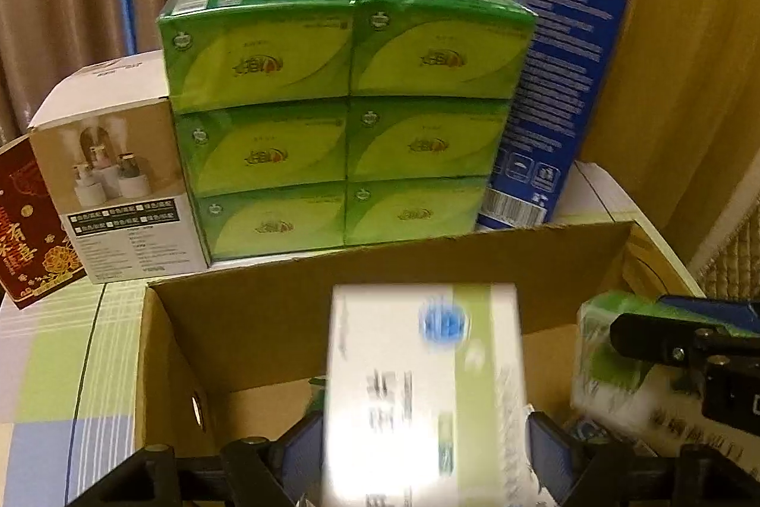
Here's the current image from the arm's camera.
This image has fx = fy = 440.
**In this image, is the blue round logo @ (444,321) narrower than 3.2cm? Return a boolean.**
true

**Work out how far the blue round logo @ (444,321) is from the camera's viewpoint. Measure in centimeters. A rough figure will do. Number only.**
15

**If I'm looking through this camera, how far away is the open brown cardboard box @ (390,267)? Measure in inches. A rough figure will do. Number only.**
10

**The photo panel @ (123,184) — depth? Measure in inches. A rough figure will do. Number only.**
11

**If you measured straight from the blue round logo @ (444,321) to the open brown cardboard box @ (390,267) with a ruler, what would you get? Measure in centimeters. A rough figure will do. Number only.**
12

